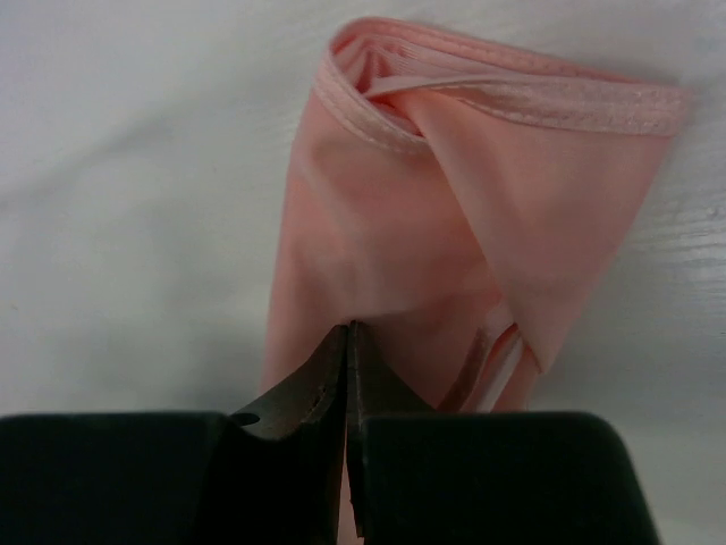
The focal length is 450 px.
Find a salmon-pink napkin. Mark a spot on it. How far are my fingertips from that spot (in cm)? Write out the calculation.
Where the fingertips would meet: pixel (349, 333), depth ~ 14.9 cm
Salmon-pink napkin: pixel (470, 176), depth ~ 11.3 cm
Forward = object depth - fingertip depth = 11.3 - 14.9 = -3.6 cm
Right of the fingertips ~ 3.2 cm
Down from the fingertips ~ -4.4 cm
Straight-line distance = sqrt(forward**2 + right**2 + down**2) = sqrt((-3.6)**2 + 3.2**2 + (-4.4)**2) = 6.5 cm
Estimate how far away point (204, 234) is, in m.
0.179
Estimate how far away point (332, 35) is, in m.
0.123
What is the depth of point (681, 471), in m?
0.122
